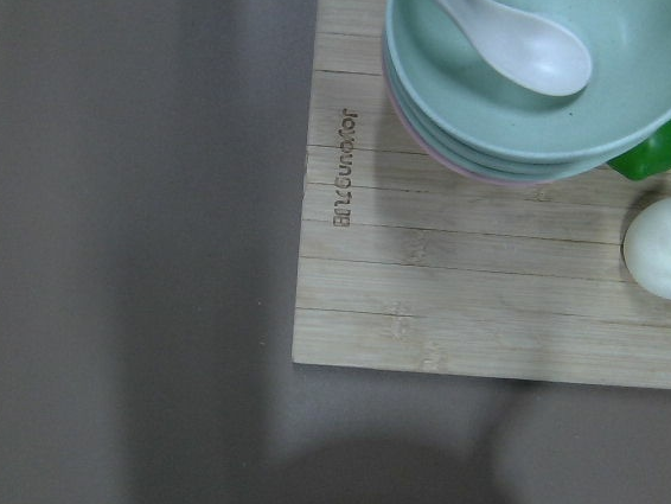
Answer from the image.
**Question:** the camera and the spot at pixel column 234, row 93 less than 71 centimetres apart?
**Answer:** Yes.

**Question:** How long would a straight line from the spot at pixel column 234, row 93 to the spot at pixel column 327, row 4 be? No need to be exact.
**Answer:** 8 centimetres.

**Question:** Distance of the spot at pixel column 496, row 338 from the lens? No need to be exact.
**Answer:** 34 centimetres.

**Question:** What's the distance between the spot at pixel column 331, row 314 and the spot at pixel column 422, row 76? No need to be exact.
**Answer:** 15 centimetres.

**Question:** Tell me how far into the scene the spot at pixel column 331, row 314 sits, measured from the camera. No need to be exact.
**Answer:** 33 centimetres.

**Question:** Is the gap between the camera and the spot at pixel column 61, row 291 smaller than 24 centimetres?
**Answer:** No.

